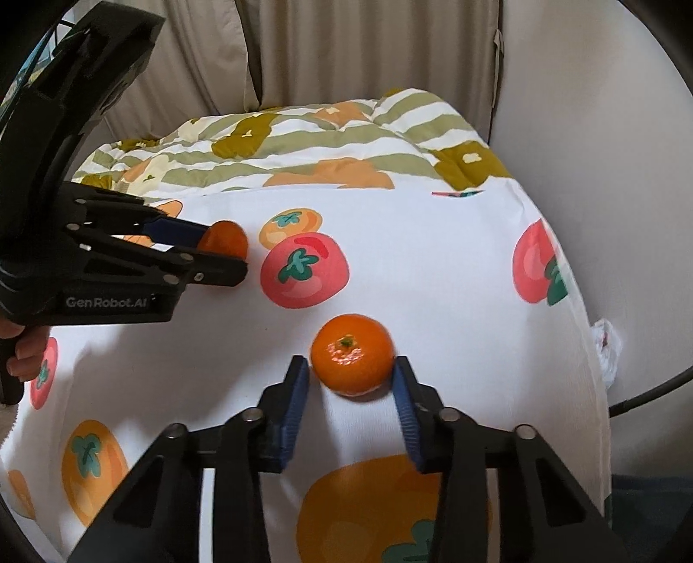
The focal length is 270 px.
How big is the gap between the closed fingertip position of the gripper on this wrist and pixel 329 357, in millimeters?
25

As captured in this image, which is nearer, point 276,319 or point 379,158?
point 276,319

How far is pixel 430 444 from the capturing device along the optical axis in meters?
0.068

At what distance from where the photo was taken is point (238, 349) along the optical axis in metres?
0.138

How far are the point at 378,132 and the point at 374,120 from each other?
11.40 inches

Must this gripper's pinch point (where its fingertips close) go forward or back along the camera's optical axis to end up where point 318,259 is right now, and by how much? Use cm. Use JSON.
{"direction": "forward", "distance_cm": 4.3}

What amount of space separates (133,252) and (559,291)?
197 millimetres

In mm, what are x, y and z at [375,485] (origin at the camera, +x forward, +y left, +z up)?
(95, -13, -84)

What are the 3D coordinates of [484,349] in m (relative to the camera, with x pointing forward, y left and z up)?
(0.128, -0.075, -0.029)

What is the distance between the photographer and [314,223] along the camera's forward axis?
0.635ft

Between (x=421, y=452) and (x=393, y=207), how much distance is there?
18.0 cm

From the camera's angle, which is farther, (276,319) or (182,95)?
(182,95)

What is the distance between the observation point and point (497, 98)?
76.8cm

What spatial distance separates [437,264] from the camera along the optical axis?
0.541 feet

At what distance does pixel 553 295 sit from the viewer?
4.19 inches

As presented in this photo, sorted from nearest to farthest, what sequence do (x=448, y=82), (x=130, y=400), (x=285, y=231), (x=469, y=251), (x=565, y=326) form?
(x=565, y=326)
(x=130, y=400)
(x=469, y=251)
(x=285, y=231)
(x=448, y=82)

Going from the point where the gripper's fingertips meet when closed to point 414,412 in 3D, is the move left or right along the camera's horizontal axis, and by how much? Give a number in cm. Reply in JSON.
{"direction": "right", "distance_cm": 2.1}

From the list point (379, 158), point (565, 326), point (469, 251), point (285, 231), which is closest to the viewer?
point (565, 326)

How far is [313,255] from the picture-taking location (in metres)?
0.175

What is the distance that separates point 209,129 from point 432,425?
1214 mm

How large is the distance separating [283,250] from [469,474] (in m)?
0.168

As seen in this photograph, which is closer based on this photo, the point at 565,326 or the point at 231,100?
the point at 565,326

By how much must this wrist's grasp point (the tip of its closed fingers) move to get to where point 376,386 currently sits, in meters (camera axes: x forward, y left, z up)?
(-0.020, -0.012, -0.002)

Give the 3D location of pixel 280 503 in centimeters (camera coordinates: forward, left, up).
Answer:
(9.1, 3.0, -9.4)

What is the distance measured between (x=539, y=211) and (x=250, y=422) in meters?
0.935

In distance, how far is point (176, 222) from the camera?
0.142 metres

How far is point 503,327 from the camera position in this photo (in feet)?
0.436
